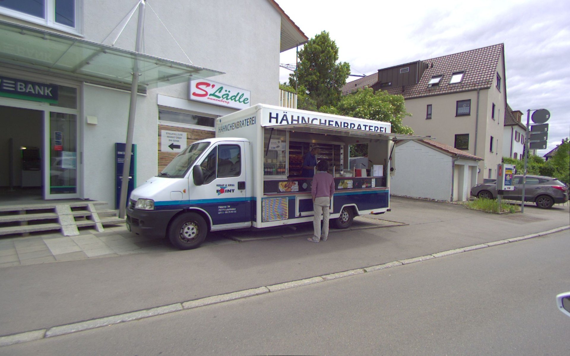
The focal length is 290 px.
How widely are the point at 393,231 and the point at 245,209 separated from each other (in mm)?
3865

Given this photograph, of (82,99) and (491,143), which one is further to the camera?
(491,143)

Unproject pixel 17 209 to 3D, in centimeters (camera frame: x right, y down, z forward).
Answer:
(-561, 58, 609)

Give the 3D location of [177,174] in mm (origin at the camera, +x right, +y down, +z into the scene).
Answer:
(-1974, -90, 5264)

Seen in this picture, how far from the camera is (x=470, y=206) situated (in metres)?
12.6

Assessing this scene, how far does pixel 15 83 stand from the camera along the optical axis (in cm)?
681

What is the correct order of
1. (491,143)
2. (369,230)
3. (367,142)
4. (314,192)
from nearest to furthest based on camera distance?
(314,192) < (369,230) < (367,142) < (491,143)

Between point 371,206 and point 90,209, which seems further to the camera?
point 371,206

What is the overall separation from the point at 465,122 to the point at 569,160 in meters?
7.24

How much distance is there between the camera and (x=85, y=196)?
25.1ft

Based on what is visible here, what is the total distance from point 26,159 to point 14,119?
5.06 ft

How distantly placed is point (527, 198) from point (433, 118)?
12149 mm

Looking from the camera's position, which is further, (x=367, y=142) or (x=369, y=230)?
(x=367, y=142)

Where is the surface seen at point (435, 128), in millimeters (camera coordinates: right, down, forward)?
(13290, -4437, 26230)

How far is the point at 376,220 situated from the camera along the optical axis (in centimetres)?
862

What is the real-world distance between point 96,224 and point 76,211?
661mm

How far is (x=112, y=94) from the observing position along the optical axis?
26.2 ft

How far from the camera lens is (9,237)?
212 inches

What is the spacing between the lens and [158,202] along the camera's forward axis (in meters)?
5.01

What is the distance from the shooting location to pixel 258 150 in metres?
5.82

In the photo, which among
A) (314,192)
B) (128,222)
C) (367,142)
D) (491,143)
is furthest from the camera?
(491,143)

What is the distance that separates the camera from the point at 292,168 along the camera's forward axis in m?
8.81

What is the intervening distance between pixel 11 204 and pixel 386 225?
8719 millimetres
